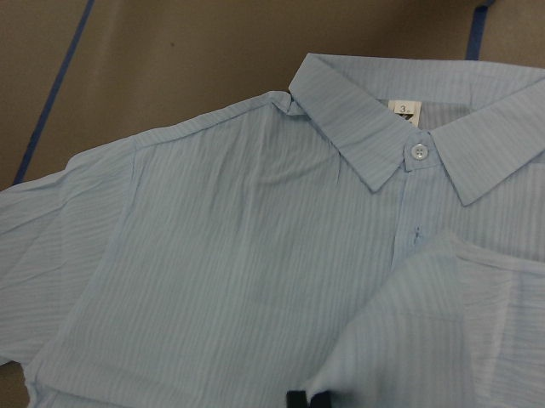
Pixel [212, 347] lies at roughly 297 millimeters from the camera.
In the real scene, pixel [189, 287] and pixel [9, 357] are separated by 171 millimeters, point to point.
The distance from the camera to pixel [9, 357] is 335 millimeters.
